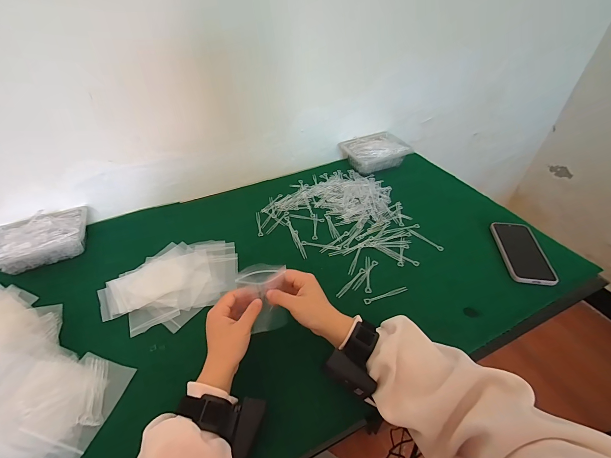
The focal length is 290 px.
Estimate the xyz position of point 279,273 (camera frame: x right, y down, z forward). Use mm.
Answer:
(-39, 67, 436)

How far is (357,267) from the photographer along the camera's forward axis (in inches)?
22.93

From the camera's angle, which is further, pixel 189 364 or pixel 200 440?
pixel 189 364

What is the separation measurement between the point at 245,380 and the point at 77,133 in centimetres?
62.6

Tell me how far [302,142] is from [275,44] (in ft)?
0.796

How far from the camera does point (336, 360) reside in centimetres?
38.0

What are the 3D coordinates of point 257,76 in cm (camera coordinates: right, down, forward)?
(-11.8, -37.5, 71.6)

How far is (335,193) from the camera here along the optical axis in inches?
29.37

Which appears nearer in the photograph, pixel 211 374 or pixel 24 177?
pixel 211 374

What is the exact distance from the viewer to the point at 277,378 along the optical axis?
473 mm

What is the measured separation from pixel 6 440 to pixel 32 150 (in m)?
0.535

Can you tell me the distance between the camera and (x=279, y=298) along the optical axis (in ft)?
1.423

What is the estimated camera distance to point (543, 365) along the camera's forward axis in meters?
1.096

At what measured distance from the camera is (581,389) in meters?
1.038

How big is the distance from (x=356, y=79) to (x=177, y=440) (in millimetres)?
857

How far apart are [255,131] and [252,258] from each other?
0.355m

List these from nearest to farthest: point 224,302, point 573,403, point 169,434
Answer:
point 169,434, point 224,302, point 573,403

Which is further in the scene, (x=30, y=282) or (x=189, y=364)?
(x=30, y=282)

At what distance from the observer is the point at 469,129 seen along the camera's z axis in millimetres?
1122

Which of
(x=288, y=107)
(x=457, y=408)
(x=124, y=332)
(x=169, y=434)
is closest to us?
(x=169, y=434)

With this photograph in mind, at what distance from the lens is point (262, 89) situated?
2.426 ft

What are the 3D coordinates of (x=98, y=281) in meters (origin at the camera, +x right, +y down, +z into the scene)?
(-0.395, 0.100, 0.558)

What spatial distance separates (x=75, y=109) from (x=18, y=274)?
35.6 centimetres
